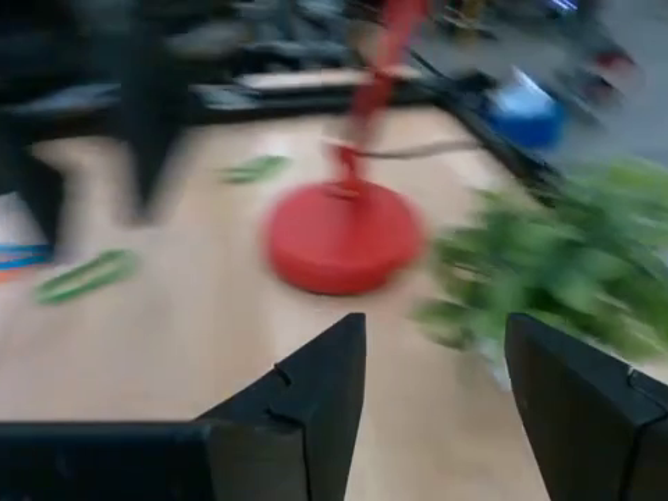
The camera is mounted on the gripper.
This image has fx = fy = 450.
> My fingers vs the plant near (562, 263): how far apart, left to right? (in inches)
2.8 in to the right
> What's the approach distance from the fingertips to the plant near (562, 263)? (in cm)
10.5 cm
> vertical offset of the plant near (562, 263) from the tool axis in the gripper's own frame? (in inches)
1.0 in down
